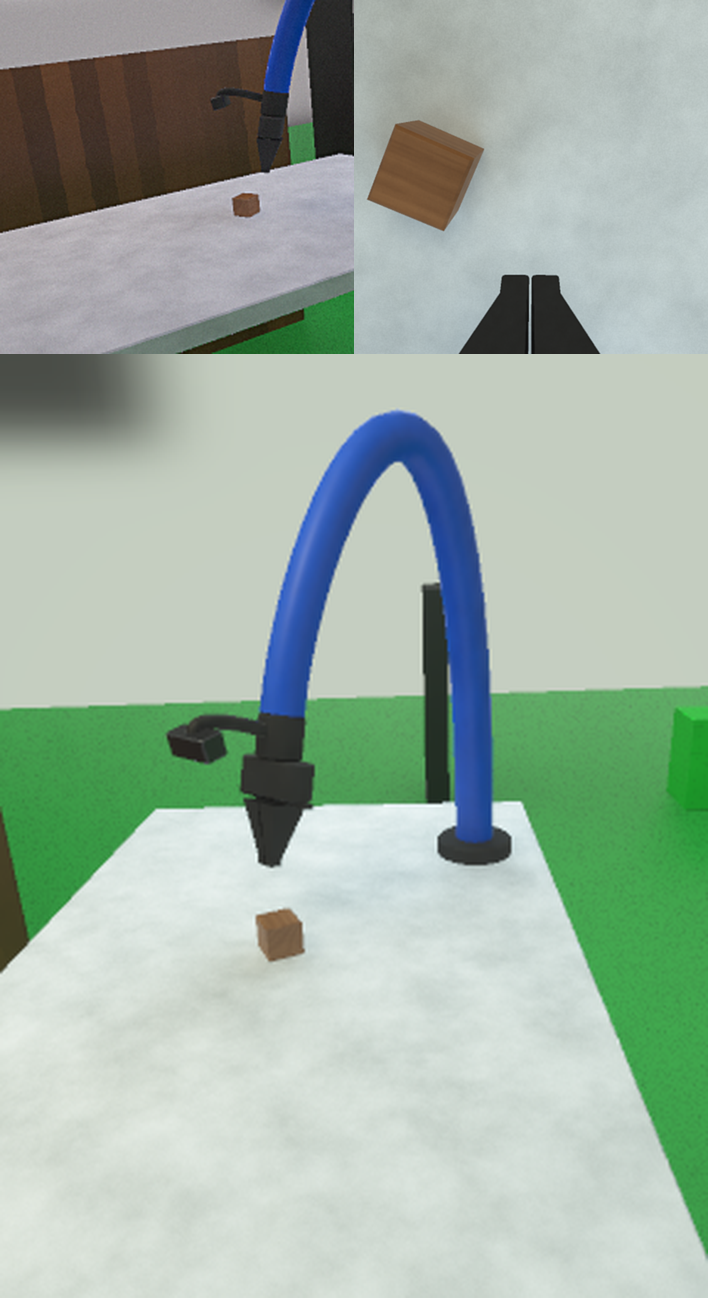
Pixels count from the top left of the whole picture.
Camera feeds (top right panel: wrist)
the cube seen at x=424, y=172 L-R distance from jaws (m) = 0.044 left
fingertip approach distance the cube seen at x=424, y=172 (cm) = 3.9
